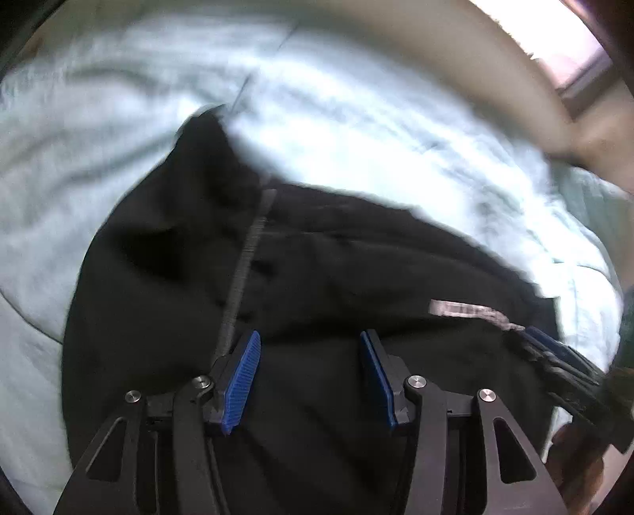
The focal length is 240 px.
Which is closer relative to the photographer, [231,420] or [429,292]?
[231,420]

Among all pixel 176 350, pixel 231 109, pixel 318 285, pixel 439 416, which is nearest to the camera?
pixel 439 416

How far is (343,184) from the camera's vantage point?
0.21 metres

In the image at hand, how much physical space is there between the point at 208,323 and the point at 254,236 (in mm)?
59

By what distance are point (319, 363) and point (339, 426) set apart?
3.5 cm

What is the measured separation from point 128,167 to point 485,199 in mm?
432

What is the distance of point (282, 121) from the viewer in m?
0.20

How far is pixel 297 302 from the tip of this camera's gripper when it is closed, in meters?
0.02

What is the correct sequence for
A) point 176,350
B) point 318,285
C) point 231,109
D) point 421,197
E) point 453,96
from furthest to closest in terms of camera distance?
point 453,96
point 421,197
point 231,109
point 318,285
point 176,350

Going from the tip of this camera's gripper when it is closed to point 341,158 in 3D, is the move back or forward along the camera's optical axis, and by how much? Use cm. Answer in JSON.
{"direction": "forward", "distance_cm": 8.2}

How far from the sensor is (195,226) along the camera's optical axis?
0.13 m

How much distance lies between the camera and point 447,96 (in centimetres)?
32.5

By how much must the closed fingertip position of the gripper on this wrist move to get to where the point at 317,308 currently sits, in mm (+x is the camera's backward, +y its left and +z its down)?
(-1, -3, -12)

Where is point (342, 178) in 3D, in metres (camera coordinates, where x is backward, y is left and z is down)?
(-0.207, -0.026, -0.079)

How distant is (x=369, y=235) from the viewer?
157mm

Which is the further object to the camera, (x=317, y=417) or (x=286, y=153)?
(x=286, y=153)

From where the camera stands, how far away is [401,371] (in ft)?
0.27

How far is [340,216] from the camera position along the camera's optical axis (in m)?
0.16

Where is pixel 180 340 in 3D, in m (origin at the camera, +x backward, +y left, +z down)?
(-0.107, 0.067, 0.037)

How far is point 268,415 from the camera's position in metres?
0.10

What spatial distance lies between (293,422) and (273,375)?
1.04 inches

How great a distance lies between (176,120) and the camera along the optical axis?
16.4cm

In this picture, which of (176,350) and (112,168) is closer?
(176,350)

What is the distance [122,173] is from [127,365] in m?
0.15

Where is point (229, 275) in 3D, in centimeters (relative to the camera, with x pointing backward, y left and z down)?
(-13.3, 4.7, 0.5)

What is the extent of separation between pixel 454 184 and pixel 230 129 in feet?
0.90

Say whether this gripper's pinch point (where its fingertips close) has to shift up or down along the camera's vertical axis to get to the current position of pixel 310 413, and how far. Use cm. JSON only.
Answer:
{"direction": "down", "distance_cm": 3.8}
